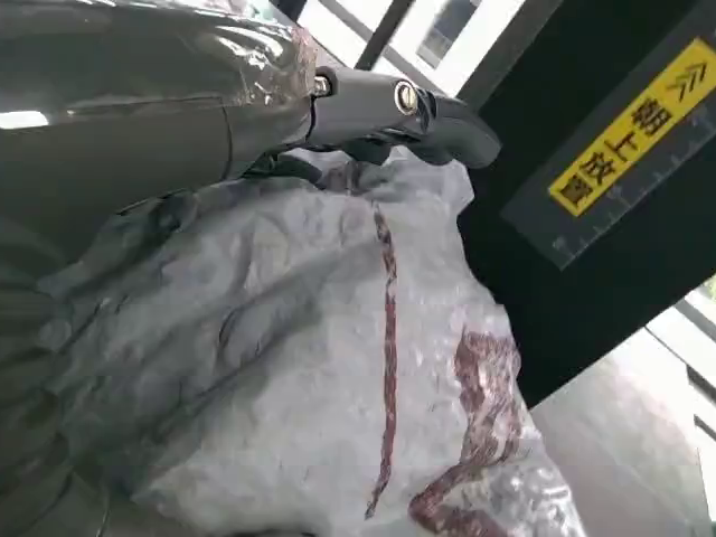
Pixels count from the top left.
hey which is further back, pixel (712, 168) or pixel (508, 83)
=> pixel (508, 83)
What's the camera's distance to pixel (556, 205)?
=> about 251 mm
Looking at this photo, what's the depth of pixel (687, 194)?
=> about 219 mm
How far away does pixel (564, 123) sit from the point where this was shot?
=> about 238 mm
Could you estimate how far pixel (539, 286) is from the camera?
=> about 269 mm
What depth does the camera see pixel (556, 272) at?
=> about 261 mm
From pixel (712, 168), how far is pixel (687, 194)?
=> about 15 mm
